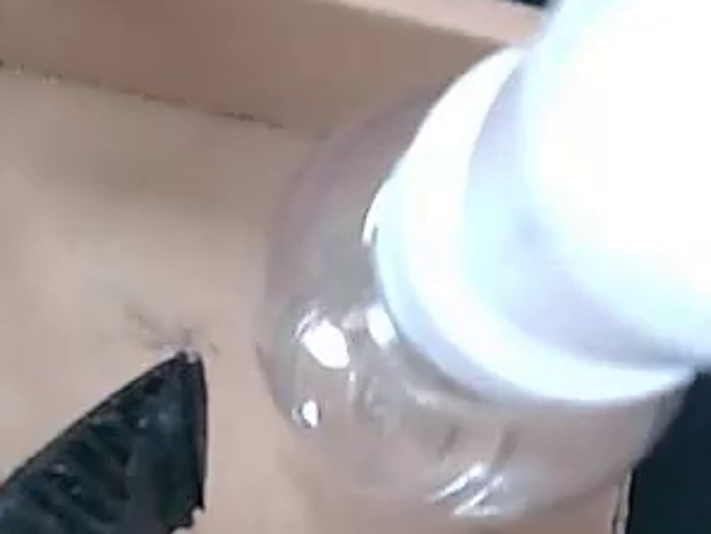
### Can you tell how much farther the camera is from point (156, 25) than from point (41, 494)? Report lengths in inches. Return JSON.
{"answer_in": 2.1}

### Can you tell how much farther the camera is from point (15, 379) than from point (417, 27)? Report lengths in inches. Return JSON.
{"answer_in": 1.2}

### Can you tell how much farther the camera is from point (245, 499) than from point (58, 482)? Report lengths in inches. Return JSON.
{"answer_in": 2.7}

